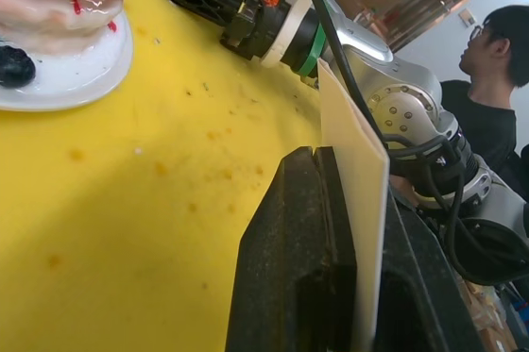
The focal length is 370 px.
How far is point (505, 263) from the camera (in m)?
0.29
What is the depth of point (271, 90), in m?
0.30
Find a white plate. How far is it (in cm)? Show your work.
Position in the image: (72, 80)
Edge pixels: (54, 55), (77, 106)
Span in the image = √((77 − 54)² + (106 − 55)²) = 56 px
Actual span ≈ 2.1 cm
Depth = focal length × actual span ÷ span in the image = 370 × 2.1 ÷ 56 = 13.9 cm
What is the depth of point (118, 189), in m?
0.14
